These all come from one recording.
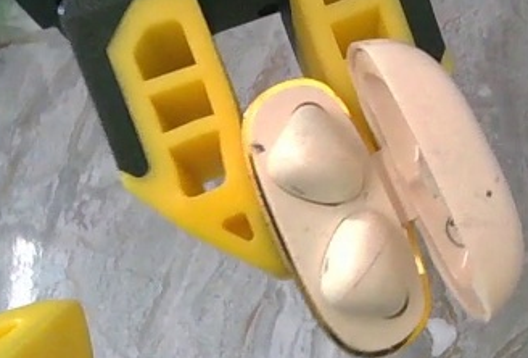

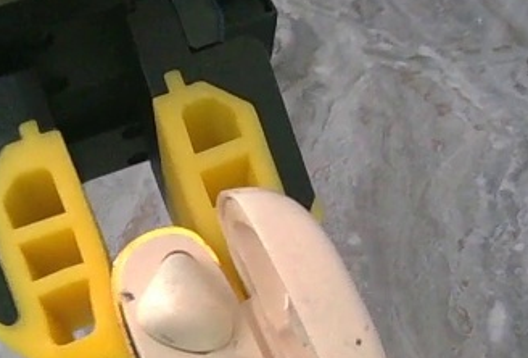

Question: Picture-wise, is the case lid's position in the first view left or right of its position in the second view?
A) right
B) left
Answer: A)

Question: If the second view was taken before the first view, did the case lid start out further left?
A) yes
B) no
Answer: A)

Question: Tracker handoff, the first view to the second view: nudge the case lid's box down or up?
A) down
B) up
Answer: A)

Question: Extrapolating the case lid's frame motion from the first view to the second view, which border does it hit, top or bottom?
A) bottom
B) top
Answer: A)

